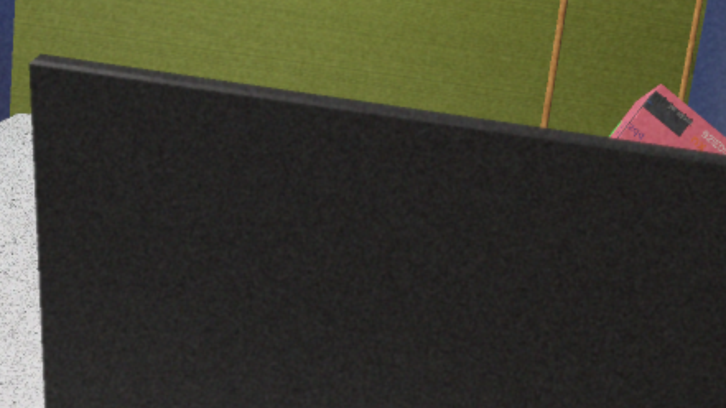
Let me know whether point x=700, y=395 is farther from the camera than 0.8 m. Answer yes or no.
no
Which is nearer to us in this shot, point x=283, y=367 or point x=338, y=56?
point x=283, y=367
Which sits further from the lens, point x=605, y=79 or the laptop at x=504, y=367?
point x=605, y=79
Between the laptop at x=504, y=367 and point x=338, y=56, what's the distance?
1.252 m
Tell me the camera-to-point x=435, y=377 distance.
0.375 m
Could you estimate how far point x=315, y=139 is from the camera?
0.344 m
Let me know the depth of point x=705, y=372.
0.363 m
